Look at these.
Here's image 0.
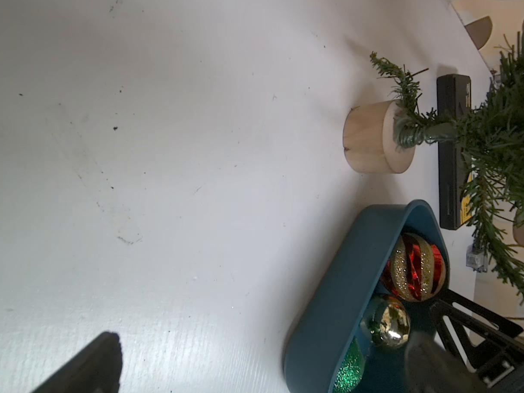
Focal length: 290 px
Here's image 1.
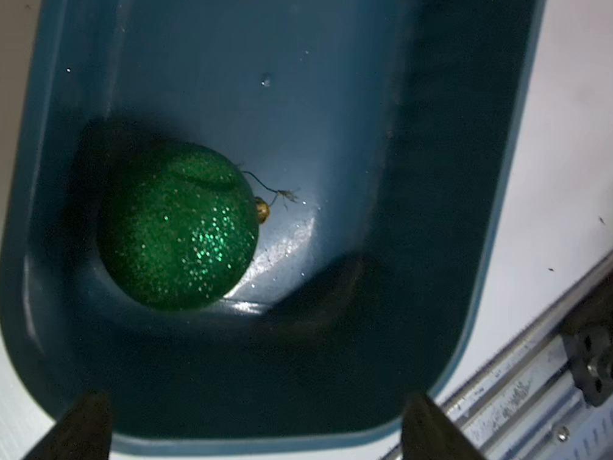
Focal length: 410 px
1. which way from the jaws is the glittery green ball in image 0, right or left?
right
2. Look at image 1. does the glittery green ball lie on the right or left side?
left
